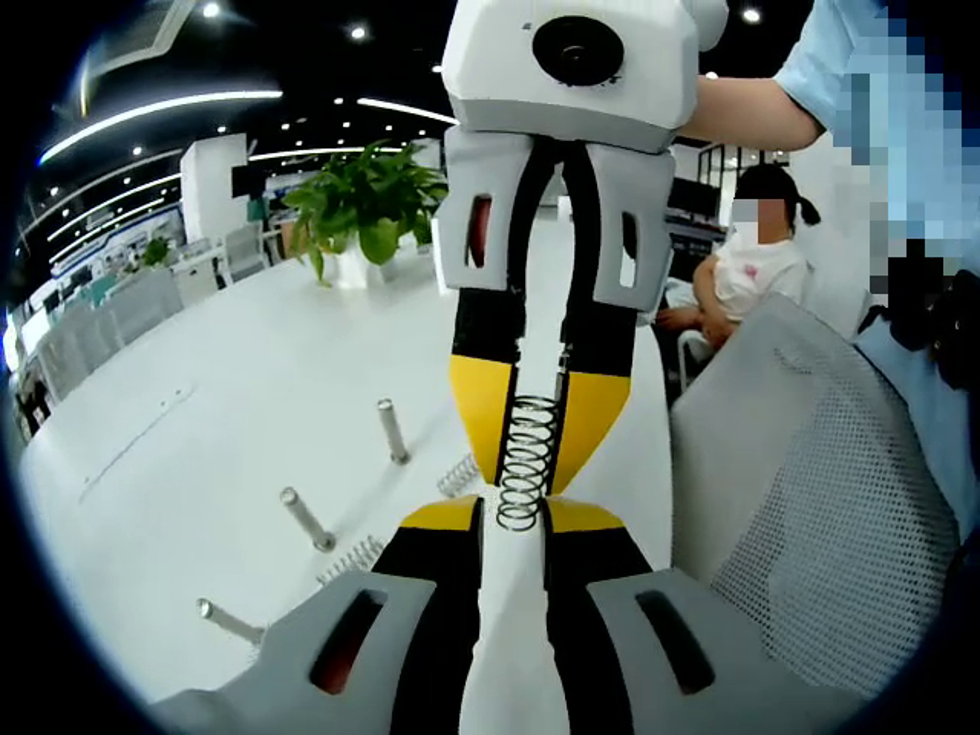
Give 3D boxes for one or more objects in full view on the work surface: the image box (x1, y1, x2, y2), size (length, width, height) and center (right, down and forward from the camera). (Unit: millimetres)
- silver metal bolt: [280, 487, 337, 553], [15, 8, 57], [-112, 98, 162] mm
- silver metal bolt: [378, 398, 410, 466], [12, 10, 56], [-72, 52, 234] mm

